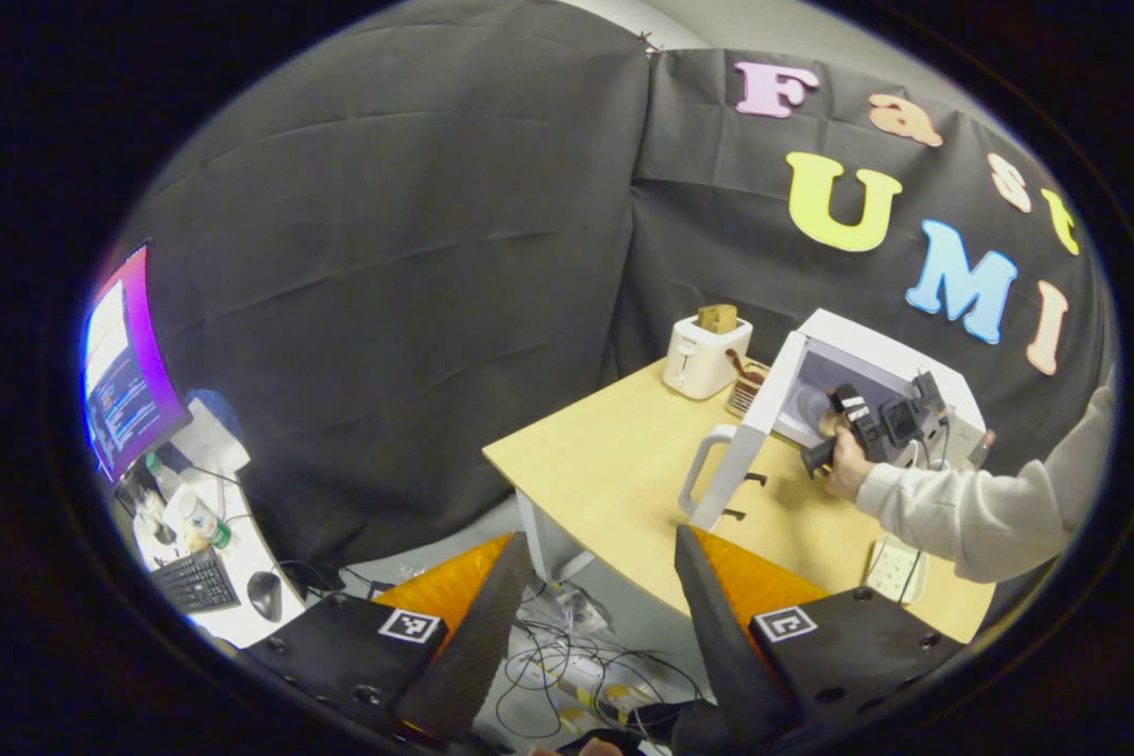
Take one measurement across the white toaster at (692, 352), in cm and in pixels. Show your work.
Physical size ≈ 14.8 cm
Edges: (669, 346), (730, 362)
Size in the image = sqrt((730 - 669)^2 + (362 - 346)^2) = 63 px
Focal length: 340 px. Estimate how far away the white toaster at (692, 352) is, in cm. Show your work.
Distance = focal length * physical size / size in the image = 340 * 14.8 / 63 = 79.9 cm
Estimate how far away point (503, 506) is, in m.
1.292
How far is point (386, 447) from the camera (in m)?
0.798
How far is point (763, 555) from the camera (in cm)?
42.4
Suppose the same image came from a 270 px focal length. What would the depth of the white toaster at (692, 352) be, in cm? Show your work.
Distance = focal length * physical size / size in the image = 270 * 14.8 / 63 = 63.4 cm
